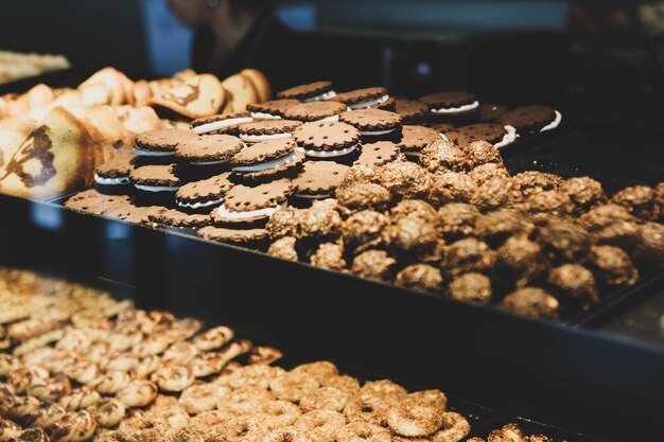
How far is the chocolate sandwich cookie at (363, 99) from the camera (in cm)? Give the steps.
Opposite edges: (332, 99), (387, 90)
Physical span ≈ 18.2 cm
Span in pixels = √((387 − 332)² + (99 − 90)²) = 56 px
Focal length ≈ 710 px
Depth = focal length × physical span / span in pixels = 710 × 18.2 / 56 = 230.8 cm
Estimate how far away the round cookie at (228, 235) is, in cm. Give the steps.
Opposite edges: (196, 234), (268, 237)
Physical span ≈ 15.9 cm
Span in pixels = √((268 − 196)² + (237 − 234)²) = 72 px
Depth = focal length × physical span / span in pixels = 710 × 15.9 / 72 = 156.8 cm
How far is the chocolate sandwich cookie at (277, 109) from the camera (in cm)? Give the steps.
Opposite edges: (247, 109), (300, 102)
Physical span ≈ 17.7 cm
Span in pixels = √((300 − 247)² + (109 − 102)²) = 53 px
Depth = focal length × physical span / span in pixels = 710 × 17.7 / 53 = 237.1 cm
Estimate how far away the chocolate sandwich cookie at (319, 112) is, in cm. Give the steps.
Opposite edges: (283, 114), (348, 109)
Physical span ≈ 20.1 cm
Span in pixels = √((348 − 283)² + (114 − 109)²) = 65 px
Depth = focal length × physical span / span in pixels = 710 × 20.1 / 65 = 219.6 cm
